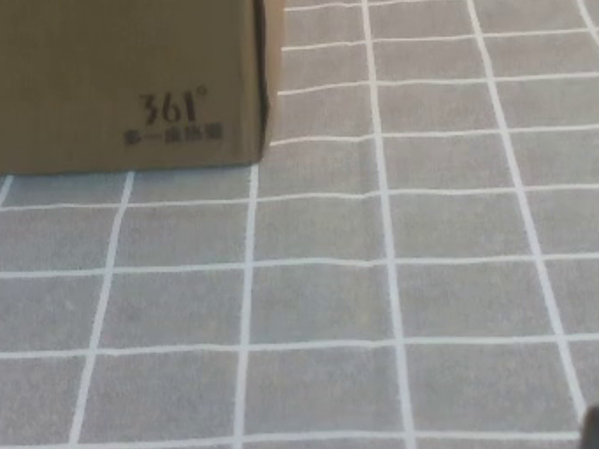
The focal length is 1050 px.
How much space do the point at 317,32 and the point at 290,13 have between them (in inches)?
0.92

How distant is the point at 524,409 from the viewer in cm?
30.2

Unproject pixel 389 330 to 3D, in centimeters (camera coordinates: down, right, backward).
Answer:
(3.3, 2.8, -32.9)

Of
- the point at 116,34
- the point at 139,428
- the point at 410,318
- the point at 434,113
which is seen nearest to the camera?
the point at 139,428

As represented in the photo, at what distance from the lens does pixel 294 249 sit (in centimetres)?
36.3

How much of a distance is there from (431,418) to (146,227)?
0.436 ft

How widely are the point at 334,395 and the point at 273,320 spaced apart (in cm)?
3.9

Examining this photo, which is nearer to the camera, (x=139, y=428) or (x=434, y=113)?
(x=139, y=428)

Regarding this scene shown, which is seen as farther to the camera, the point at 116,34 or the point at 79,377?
the point at 116,34

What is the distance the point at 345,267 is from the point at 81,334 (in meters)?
0.090

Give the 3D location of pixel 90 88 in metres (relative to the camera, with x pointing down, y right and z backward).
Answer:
(-0.049, -0.076, -0.383)

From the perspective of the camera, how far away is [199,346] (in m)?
0.327

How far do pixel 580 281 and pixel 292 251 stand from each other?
0.310ft

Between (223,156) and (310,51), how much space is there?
0.315ft

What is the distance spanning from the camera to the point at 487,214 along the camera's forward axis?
14.76 inches

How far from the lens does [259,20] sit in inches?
14.79

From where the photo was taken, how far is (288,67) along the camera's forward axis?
0.465m

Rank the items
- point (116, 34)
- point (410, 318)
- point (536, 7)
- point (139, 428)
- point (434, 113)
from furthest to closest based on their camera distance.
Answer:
point (536, 7) > point (434, 113) > point (116, 34) > point (410, 318) > point (139, 428)

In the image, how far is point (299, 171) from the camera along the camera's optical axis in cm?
40.2

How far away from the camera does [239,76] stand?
1.253 ft

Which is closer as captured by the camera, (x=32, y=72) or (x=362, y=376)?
(x=362, y=376)

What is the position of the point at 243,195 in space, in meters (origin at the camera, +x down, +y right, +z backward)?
(-0.011, -0.021, -0.391)

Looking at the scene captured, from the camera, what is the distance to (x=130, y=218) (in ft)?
1.256
